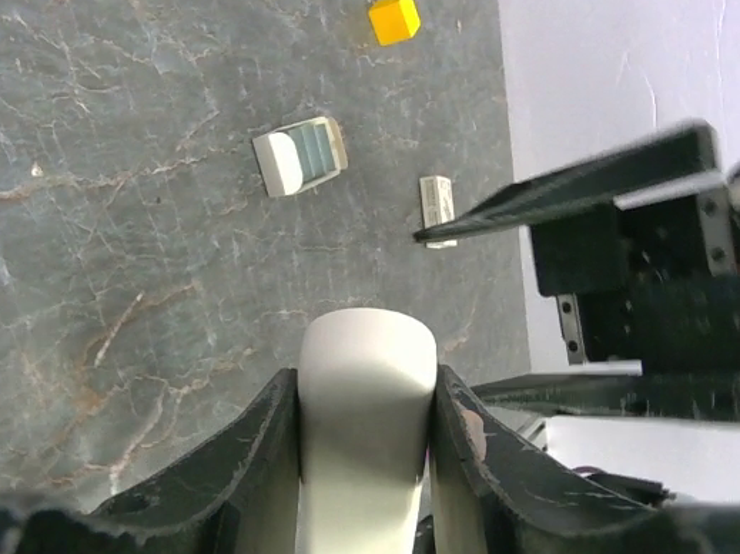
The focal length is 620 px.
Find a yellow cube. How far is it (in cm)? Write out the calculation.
Pixel: (395, 12)
Edge pixels: (372, 26), (416, 11)
Size in the image = sqrt((416 - 372)**2 + (26 - 11)**2) = 46 px
True size ~ 3.2 cm
Depth = focal length * true size / size in the image = 620 * 3.2 / 46 = 43.1 cm
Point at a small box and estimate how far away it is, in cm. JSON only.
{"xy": [432, 185], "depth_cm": 48.1}
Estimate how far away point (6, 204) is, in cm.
18.7
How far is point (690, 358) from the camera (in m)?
0.256
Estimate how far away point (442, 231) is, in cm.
27.0
